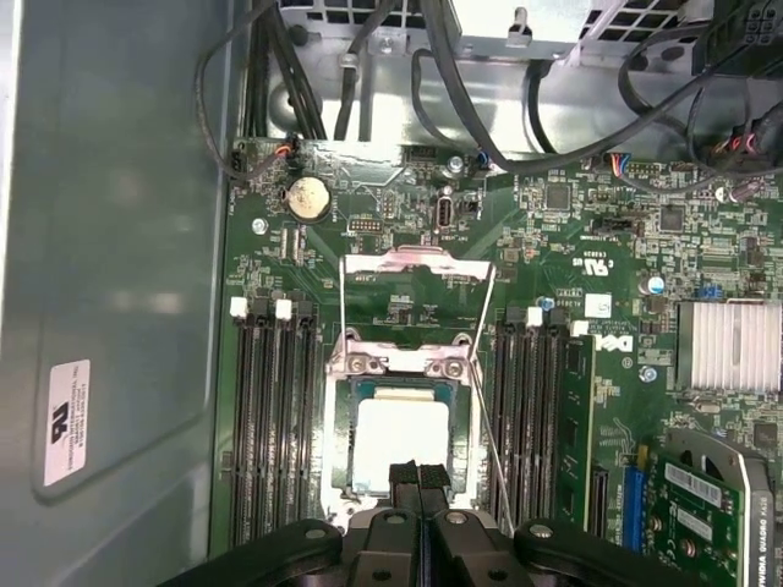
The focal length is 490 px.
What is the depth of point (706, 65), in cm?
19.2
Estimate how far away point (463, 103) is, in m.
0.186
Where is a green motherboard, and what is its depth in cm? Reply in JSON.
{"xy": [578, 378], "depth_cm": 21.9}
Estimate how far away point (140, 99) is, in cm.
15.5
